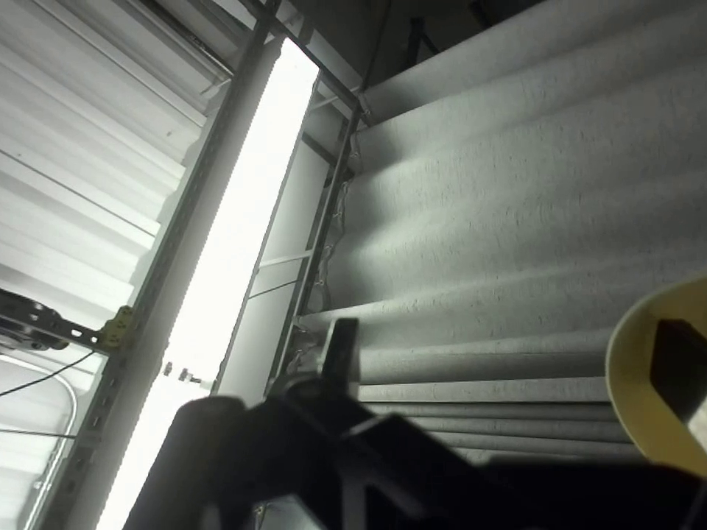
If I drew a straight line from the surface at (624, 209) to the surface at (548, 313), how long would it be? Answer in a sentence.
A straight line from the surface at (624, 209) to the surface at (548, 313) would be 27.4 centimetres long.
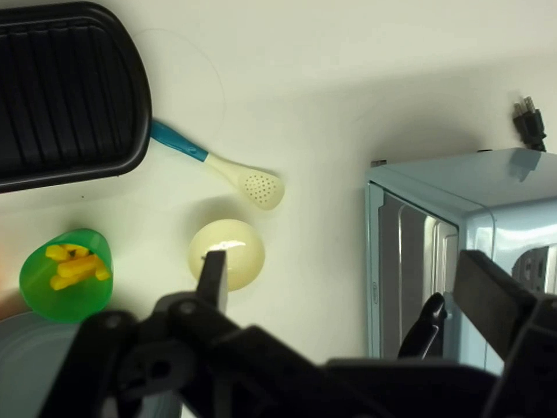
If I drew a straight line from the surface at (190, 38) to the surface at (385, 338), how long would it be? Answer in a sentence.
A straight line from the surface at (190, 38) to the surface at (385, 338) would be 36.0 centimetres long.
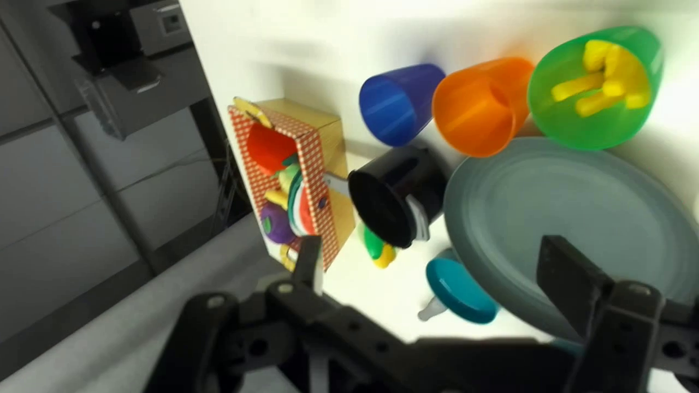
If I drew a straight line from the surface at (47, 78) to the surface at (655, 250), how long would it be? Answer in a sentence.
A straight line from the surface at (47, 78) to the surface at (655, 250) would be 287.0 centimetres long.
